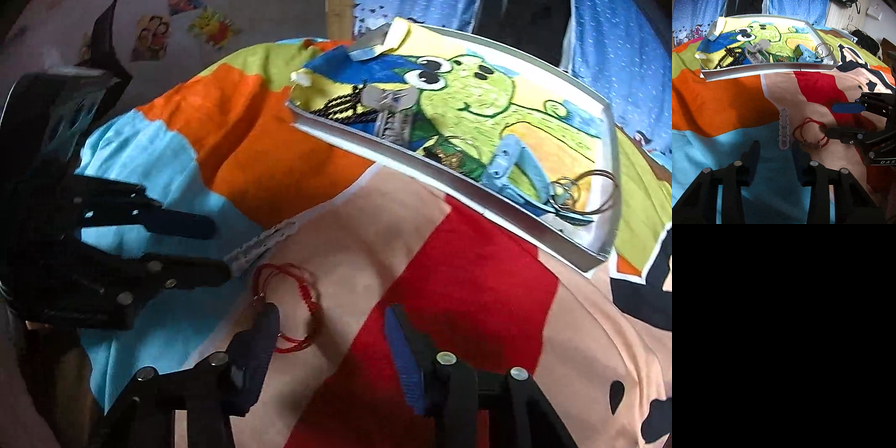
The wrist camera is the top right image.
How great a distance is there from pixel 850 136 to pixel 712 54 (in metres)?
0.32

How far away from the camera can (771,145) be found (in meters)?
0.13

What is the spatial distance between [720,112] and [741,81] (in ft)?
0.28

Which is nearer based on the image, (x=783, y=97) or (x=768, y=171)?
(x=768, y=171)

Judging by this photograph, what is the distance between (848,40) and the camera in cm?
44.1

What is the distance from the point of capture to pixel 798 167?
3.08 inches

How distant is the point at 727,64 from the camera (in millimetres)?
196

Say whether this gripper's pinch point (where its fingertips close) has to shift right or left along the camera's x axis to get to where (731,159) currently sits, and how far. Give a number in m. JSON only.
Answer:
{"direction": "left", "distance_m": 0.048}

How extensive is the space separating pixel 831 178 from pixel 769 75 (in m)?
0.21

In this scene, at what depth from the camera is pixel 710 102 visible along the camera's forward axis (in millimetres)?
141

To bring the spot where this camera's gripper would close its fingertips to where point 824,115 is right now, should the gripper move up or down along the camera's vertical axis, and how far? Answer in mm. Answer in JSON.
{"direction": "up", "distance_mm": 34}

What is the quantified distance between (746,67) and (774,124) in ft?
0.41

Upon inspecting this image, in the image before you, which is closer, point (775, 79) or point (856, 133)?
point (856, 133)

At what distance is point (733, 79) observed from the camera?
18.8 centimetres

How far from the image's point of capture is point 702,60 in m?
0.15

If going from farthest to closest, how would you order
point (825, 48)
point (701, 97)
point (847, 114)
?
point (825, 48) → point (847, 114) → point (701, 97)

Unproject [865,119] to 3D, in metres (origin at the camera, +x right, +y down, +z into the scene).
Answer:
(0.189, 0.015, 0.189)

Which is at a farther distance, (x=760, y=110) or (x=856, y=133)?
(x=760, y=110)

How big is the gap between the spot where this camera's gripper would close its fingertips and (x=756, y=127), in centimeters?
3.1

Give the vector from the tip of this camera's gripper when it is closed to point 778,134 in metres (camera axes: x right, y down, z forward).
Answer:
(0.005, -0.011, 0.006)

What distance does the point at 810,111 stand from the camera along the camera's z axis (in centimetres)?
16.7

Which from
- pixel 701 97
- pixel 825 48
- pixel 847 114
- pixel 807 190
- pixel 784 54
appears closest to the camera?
pixel 807 190

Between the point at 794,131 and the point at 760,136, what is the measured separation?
46mm

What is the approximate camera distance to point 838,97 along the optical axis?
0.23 metres

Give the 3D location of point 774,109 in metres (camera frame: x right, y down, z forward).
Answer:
(-0.013, -0.004, 0.150)

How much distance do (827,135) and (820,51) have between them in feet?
0.96

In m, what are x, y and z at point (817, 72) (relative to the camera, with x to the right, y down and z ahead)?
(0.086, -0.099, 0.247)
